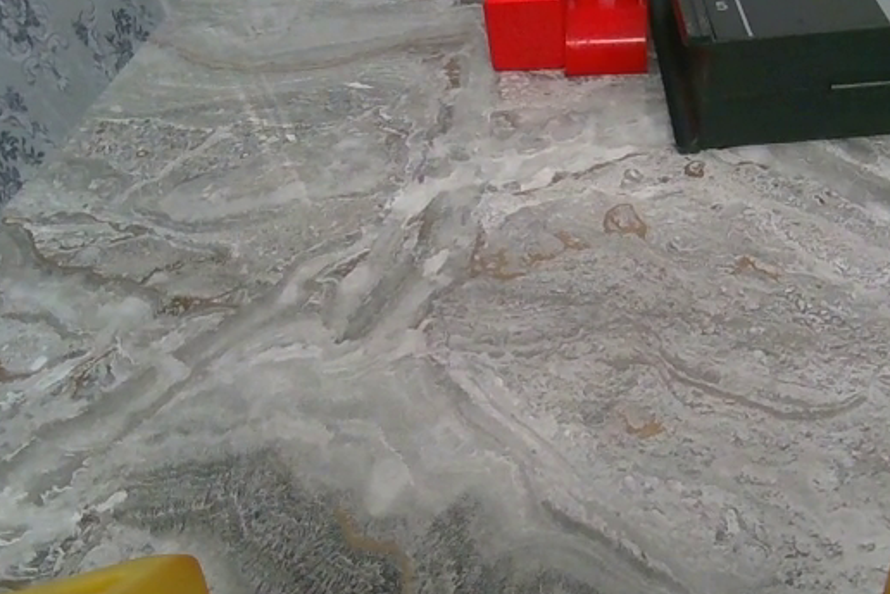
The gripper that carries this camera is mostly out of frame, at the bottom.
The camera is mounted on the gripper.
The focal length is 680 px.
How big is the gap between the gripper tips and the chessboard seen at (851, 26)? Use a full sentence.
The distance from the fingertips to the chessboard seen at (851, 26) is 7.4 inches.
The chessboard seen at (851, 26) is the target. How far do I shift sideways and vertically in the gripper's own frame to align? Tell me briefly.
Move 3.6 inches to the right and 2.7 inches up.
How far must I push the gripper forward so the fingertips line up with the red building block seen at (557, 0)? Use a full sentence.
The red building block seen at (557, 0) lies ahead of the gripper tips, along the gripper axis, by 8.1 inches.
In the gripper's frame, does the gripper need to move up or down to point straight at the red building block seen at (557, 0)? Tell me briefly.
You'd move up.
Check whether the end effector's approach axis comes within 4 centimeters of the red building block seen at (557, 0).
No
